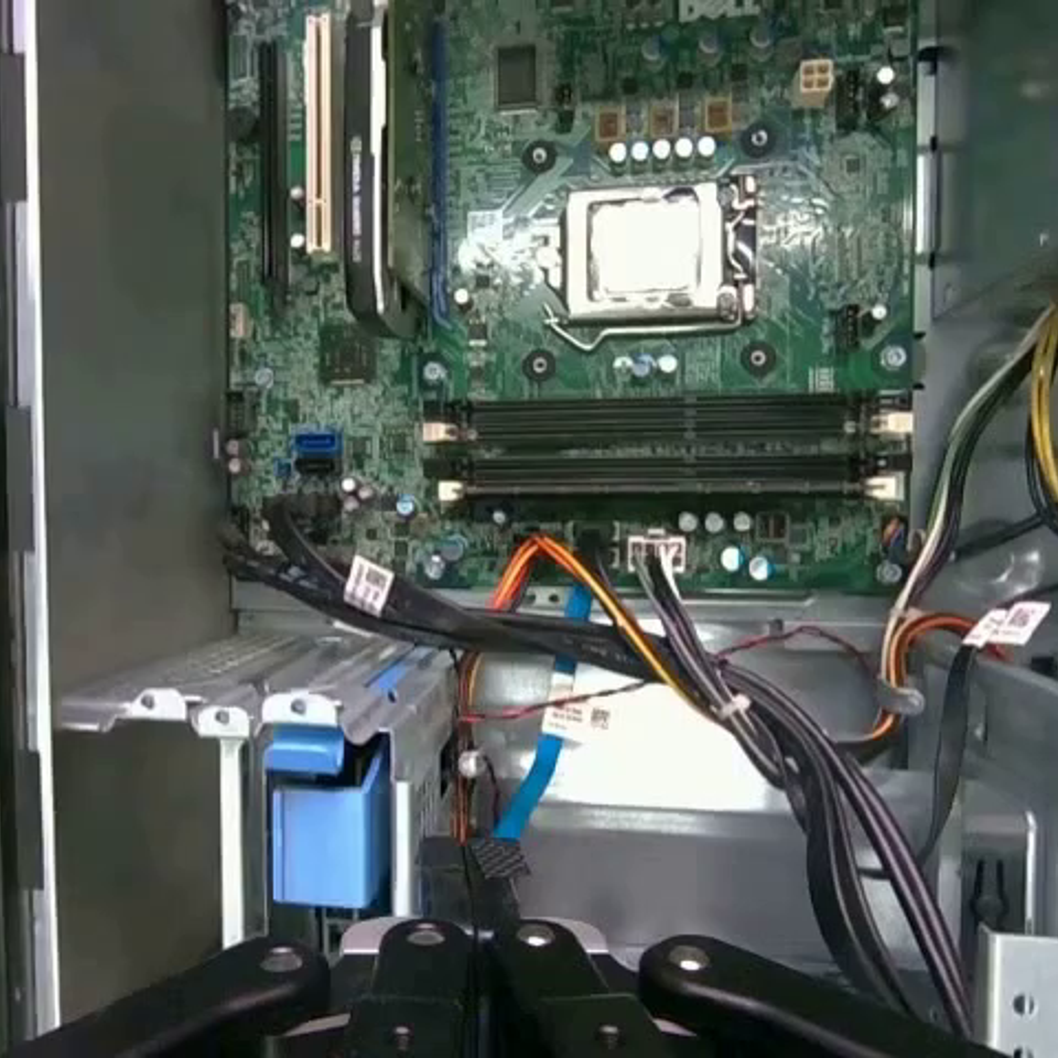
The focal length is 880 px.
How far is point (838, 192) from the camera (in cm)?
29.4
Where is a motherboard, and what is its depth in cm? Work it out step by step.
Location: (574, 254)
Opposite edges: (229, 289), (910, 296)
Size in the image = √((910 − 229)² + (296 − 289)²) = 681 px
Actual size ≈ 24.3 cm
Depth = focal length × actual size / size in the image = 880 × 24.3 / 681 = 31.4 cm
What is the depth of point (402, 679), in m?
0.245
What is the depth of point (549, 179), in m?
0.313
